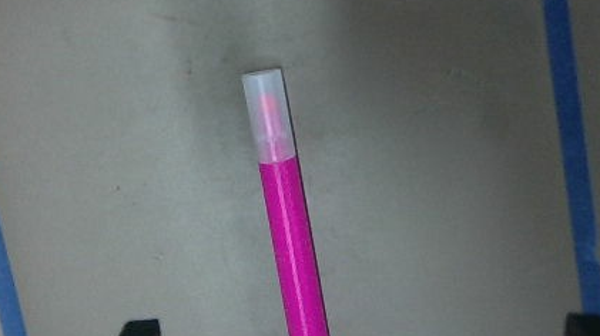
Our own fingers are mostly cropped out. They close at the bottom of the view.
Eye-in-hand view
Are the gripper fingertips closer than 8.6 centimetres to the magenta pen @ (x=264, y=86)? True or false? False.
